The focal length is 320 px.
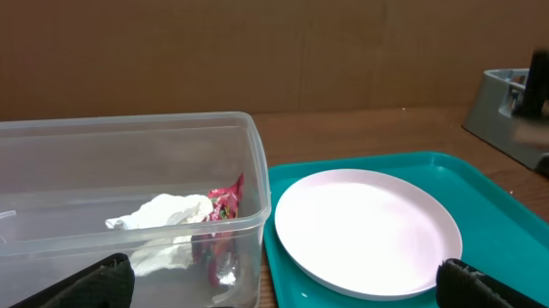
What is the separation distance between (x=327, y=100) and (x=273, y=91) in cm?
11.0

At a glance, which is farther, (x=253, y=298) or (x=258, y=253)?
(x=253, y=298)

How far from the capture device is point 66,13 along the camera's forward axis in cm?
50.3

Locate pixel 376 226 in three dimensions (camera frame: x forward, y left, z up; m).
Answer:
(0.340, -0.111, -0.079)

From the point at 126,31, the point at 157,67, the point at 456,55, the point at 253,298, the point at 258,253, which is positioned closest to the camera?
the point at 258,253

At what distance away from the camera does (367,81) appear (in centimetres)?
62.6

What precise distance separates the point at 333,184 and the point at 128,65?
0.406 meters

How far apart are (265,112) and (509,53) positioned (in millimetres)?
524

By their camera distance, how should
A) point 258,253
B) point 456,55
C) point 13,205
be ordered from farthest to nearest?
point 456,55 > point 13,205 > point 258,253

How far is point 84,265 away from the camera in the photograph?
0.658 ft

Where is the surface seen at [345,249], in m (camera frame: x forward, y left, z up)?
(0.310, -0.071, -0.095)

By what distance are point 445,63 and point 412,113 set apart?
12.3 cm

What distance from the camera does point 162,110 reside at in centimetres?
60.0

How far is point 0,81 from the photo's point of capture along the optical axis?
540 millimetres

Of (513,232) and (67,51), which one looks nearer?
(513,232)

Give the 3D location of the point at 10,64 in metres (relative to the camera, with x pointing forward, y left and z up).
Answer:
(0.529, 0.427, 0.146)

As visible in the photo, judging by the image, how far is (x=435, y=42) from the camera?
1.989 feet

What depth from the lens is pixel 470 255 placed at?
0.308 meters

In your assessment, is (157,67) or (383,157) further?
(157,67)

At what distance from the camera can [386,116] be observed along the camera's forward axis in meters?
0.619

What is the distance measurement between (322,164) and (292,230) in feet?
0.444

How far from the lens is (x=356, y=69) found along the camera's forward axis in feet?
2.001

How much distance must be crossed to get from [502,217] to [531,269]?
0.077 m
